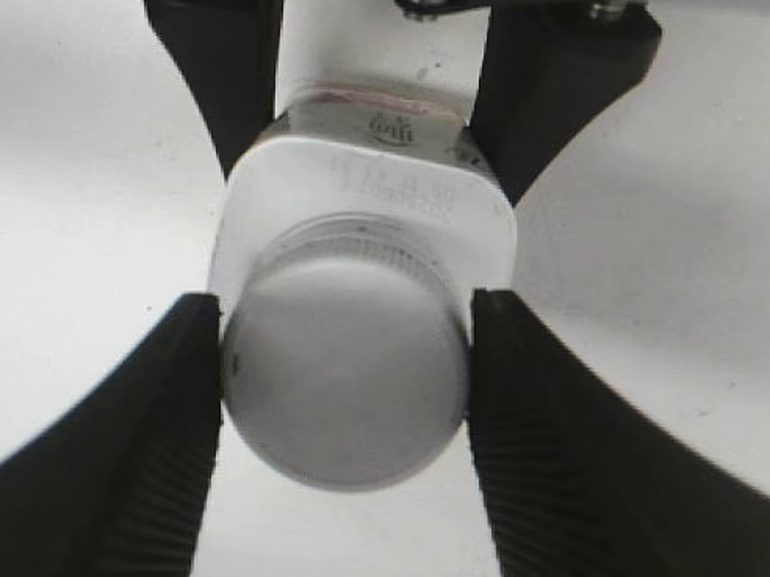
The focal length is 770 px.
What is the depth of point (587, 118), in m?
0.152
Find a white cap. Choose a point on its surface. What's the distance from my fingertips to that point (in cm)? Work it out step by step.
Where the fingertips would meet: at (348, 350), depth ≈ 12.1 cm
White cap: at (346, 338), depth ≈ 10.8 cm
Ahead = object depth − fingertip depth = 10.8 − 12.1 = -1.3 cm
Right of the fingertips ≈ 0.0 cm
Down from the fingertips ≈ -0.4 cm
Distance = √(ahead² + right² + down²) = √((-1.3)² + 0.0² + (-0.4)²) = 1.4 cm
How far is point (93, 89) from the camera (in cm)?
23.2
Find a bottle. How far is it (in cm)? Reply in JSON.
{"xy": [368, 218], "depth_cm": 13.0}
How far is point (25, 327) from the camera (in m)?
0.247
